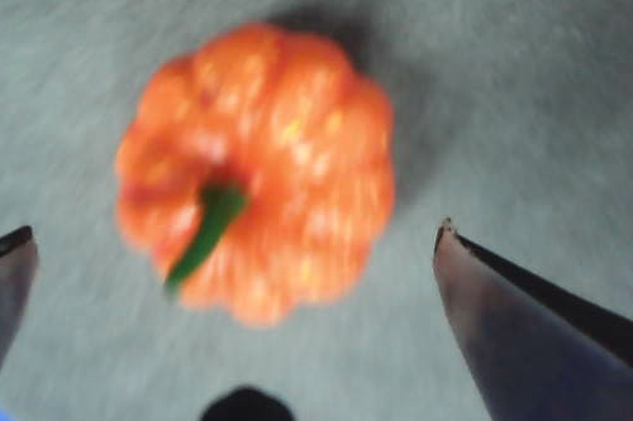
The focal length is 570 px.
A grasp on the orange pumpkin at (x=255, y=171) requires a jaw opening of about 0.07 m.
